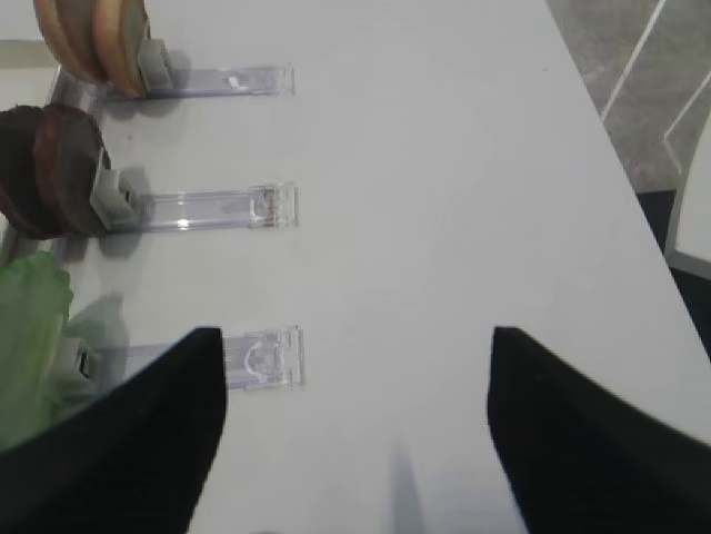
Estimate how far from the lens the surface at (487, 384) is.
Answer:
35 cm
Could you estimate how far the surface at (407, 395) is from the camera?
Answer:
35 cm
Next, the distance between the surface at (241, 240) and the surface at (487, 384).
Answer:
20 cm
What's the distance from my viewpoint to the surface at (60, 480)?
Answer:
6 cm
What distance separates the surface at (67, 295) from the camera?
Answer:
34 cm
